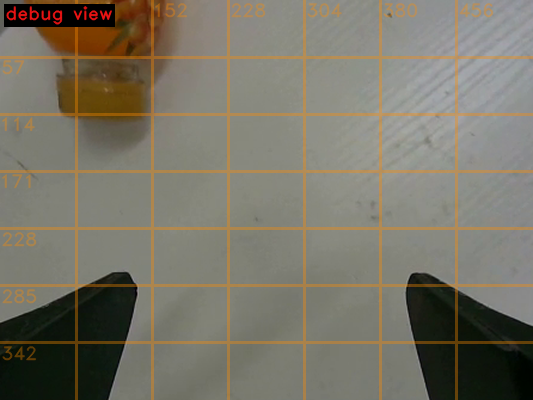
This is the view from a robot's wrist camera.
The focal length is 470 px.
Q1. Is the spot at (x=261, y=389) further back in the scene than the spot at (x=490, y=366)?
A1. Yes

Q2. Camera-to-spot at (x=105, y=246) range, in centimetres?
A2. 25.6 cm

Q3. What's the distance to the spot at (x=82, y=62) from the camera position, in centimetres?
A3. 22.4 cm

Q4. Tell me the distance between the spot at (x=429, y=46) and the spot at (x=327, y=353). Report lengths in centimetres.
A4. 15.9 cm

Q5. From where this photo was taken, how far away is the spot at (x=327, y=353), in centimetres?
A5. 22.9 cm

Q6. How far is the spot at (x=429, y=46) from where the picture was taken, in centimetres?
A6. 22.5 cm

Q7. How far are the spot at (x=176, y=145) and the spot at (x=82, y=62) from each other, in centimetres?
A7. 5.7 cm

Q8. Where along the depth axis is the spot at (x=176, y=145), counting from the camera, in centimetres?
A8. 25.0 cm

